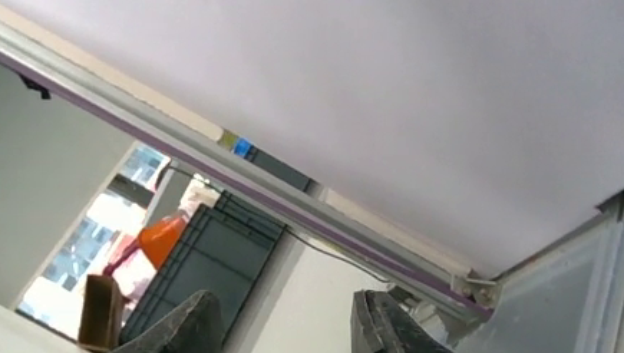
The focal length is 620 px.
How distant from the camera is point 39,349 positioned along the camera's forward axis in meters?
2.47

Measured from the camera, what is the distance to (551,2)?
0.41 m

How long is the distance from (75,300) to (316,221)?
216.7 cm

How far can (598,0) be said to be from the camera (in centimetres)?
39.2

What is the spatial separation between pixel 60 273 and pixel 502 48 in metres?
2.49

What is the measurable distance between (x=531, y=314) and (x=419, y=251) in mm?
159

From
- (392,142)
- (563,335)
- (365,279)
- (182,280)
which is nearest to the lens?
(563,335)

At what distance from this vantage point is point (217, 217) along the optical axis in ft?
7.88

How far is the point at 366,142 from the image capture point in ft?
1.96

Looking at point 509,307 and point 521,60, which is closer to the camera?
point 521,60

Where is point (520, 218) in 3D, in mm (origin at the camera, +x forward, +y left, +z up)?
(588, -198, -41)

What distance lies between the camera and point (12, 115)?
2.80 metres

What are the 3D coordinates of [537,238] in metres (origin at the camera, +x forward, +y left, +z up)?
(0.600, -0.220, -0.061)

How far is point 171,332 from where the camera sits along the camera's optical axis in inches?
4.23

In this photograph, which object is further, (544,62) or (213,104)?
(213,104)

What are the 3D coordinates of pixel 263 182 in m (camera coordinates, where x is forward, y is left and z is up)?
(0.674, 0.052, -0.008)

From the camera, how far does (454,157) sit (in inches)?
22.02

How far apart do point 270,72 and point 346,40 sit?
0.10 meters

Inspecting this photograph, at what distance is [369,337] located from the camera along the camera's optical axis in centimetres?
11.0

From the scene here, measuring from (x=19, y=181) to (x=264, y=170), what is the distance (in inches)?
92.13

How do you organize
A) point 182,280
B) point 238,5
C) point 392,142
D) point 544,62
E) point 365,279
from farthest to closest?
point 365,279 > point 182,280 > point 392,142 > point 238,5 > point 544,62

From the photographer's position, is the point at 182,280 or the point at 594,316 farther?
the point at 182,280

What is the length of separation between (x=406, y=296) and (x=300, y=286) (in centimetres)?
143.0
